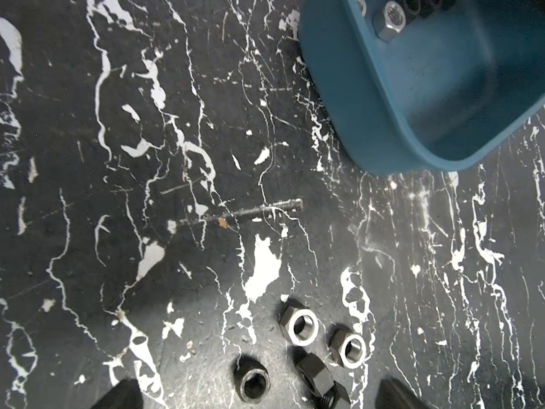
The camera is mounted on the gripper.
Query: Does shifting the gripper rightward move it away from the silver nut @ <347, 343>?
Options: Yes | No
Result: No
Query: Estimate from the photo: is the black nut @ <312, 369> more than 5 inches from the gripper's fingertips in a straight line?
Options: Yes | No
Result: No
